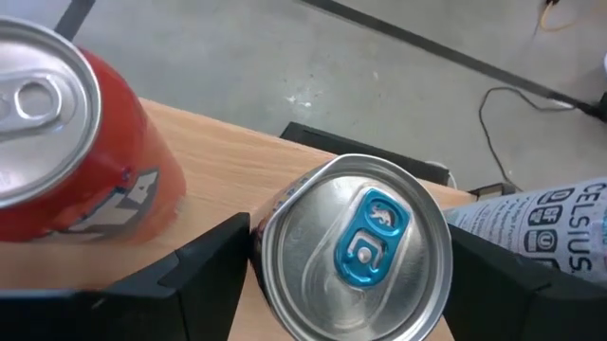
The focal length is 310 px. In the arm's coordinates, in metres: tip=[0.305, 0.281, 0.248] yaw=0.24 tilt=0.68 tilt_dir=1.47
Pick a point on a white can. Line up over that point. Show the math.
White can: pixel (541, 223)
Where the gripper would land: (334, 227)
Gap right in the picture: about 0.061 m
Gap up in the picture: about 0.000 m
Picture right, in the arm's axes = (cos(yaw), sin(yaw)) = (cos(0.24), sin(0.24)) = (0.971, 0.238)
Picture up, in the arm's axes = (-sin(yaw), cos(yaw)) = (-0.238, 0.971)
Move = gap right * picture right + gap up * picture up = 0.061 * (0.971, 0.238) + 0.000 * (-0.238, 0.971) = (0.059, 0.015) m
Goal = tip + move = (0.305, 0.281) + (0.059, 0.015) = (0.364, 0.296) m
Length of the move = sqrt(0.059^2 + 0.015^2) = 0.061 m
Lined up before moving (within 0.02 m)? 0.061 >= 0.02, so no
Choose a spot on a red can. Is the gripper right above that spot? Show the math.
Red can: pixel (65, 142)
Where the gripper would land: (334, 227)
Gap right in the picture: about -0.080 m
Gap up in the picture: about 0.018 m
Picture right, in the arm's axes = (cos(yaw), sin(yaw)) = (cos(0.24), sin(0.24)) = (0.971, 0.238)
Picture up, in the arm's axes = (-sin(yaw), cos(yaw)) = (-0.238, 0.971)
Move = gap right * picture right + gap up * picture up = -0.080 * (0.971, 0.238) + 0.018 * (-0.238, 0.971) = (-0.082, -0.002) m
Goal = tip + move = (0.305, 0.281) + (-0.082, -0.002) = (0.223, 0.279) m
Length of the move = sqrt((-0.082)^2 + (-0.002)^2) = 0.082 m
Lined up (within 0.02 m)? 0.082 >= 0.02, so no
